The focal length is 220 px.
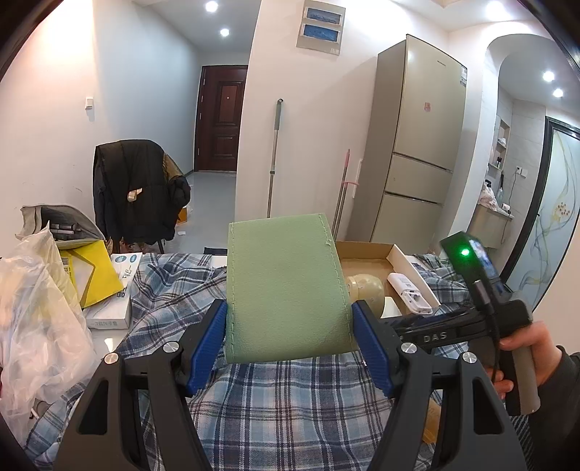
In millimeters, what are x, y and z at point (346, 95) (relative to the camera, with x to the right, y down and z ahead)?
(417, -1095, 1327)

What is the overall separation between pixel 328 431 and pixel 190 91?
4195 mm

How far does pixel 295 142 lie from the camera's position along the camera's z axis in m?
1.492

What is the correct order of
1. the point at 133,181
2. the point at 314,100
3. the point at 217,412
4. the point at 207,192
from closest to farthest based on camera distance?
the point at 217,412 < the point at 133,181 < the point at 314,100 < the point at 207,192

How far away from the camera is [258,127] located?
142.0cm

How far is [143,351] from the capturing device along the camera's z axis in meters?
0.185

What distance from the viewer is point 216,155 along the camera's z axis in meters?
3.781

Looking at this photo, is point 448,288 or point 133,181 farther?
point 133,181

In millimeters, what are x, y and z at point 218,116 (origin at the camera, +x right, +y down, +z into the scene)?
(-1299, -2324, 3413)

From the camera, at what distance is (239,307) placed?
0.112 meters

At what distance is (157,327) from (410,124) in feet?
4.635

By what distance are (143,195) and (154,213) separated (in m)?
0.134

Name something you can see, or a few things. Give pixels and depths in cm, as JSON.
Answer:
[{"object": "green stitched case", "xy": [286, 290], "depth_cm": 11.8}]

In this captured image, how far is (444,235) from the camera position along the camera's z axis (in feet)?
5.036

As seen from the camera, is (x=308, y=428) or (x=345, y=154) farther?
(x=345, y=154)

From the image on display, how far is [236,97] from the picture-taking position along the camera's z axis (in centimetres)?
325.5

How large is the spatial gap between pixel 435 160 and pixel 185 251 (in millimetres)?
1924

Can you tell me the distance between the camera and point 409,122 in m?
1.010
